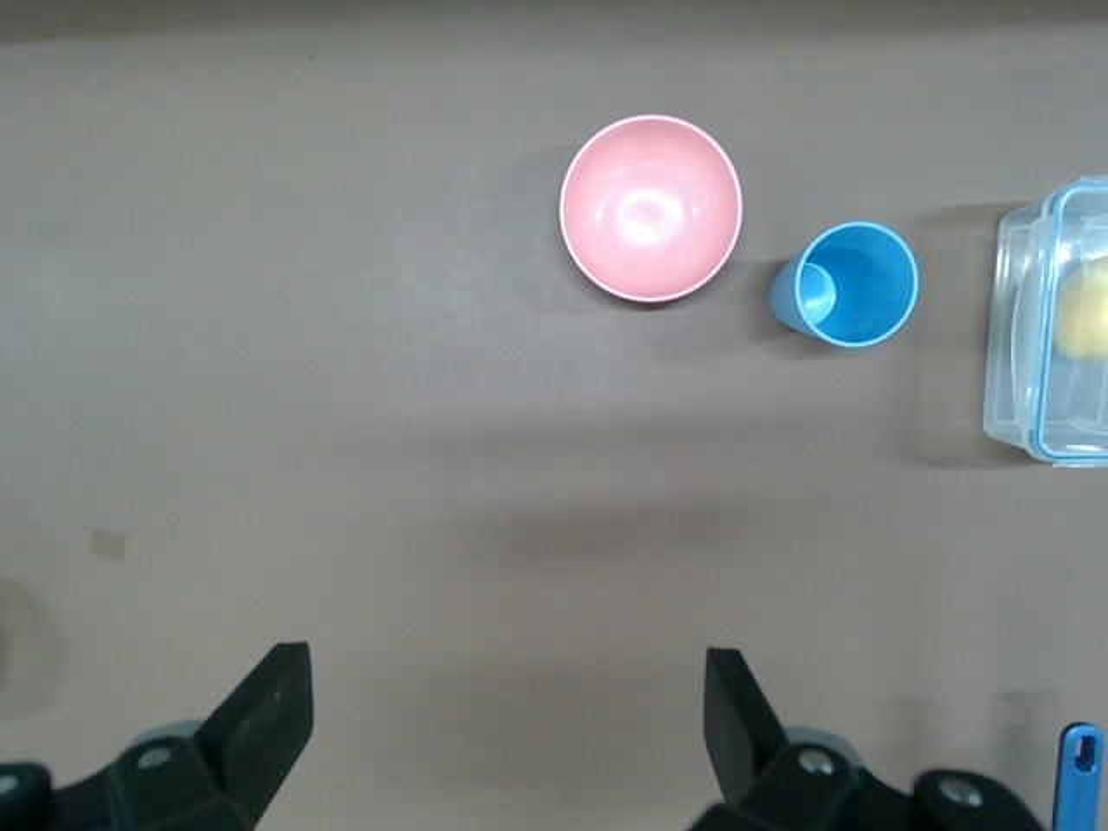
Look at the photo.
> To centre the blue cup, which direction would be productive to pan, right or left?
right
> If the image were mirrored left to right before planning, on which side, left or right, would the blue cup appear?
left
